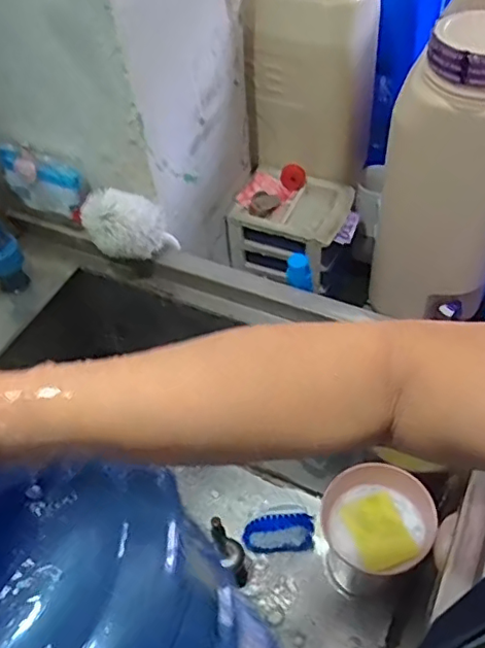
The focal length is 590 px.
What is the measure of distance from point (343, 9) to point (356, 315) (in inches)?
16.21

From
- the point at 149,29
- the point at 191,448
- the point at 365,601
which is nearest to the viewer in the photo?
the point at 191,448

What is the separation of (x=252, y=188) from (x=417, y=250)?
0.916ft

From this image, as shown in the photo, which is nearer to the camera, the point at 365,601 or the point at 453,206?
the point at 453,206

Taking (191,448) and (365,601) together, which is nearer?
(191,448)

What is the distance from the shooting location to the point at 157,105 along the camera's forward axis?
66.3 centimetres

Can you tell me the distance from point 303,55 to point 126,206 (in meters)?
0.353

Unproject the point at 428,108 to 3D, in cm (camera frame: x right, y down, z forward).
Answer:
(20.8, -23.5, 66.4)

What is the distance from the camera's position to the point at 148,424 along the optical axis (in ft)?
0.979

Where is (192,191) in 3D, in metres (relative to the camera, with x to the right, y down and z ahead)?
(-0.061, -0.165, 0.790)

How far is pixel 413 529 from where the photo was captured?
0.741 metres

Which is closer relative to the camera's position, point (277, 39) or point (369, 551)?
point (369, 551)

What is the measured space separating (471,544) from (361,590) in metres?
0.381

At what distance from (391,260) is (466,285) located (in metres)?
0.114

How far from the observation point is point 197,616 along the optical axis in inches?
15.79

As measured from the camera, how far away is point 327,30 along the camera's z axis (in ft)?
2.638

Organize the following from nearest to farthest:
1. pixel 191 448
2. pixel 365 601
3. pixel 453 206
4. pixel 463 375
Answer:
pixel 463 375, pixel 191 448, pixel 453 206, pixel 365 601

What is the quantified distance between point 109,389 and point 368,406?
0.132 metres

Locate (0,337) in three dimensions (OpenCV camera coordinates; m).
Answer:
(-0.268, 0.019, 0.701)

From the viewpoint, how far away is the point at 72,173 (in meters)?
0.713

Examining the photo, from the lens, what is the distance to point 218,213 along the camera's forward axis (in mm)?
876

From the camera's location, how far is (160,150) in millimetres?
697

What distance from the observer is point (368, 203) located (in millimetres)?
1013
